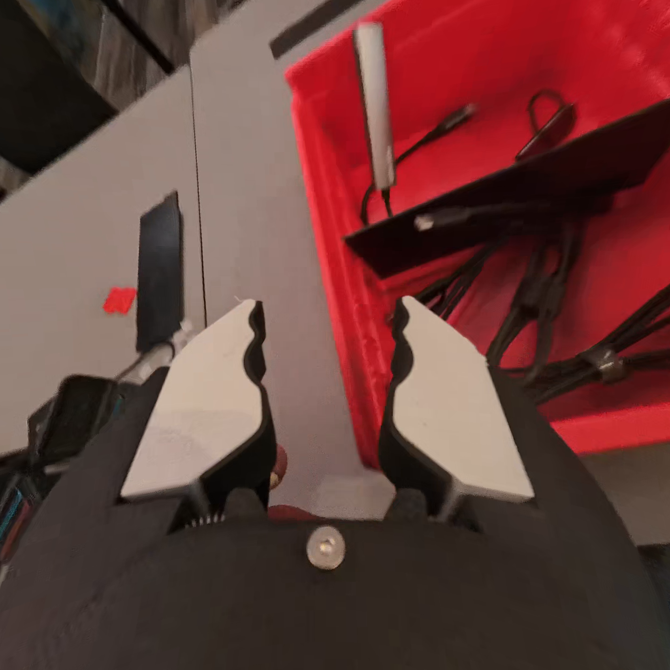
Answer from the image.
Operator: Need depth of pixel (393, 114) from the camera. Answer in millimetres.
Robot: 270 mm
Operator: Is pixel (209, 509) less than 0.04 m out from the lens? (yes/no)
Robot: No
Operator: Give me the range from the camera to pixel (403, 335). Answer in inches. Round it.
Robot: 4 in
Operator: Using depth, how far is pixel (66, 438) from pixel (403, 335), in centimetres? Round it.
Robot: 35 cm
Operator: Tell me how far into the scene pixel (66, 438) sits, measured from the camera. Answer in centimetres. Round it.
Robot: 30 cm
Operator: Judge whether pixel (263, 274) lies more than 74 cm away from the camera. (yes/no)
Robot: No
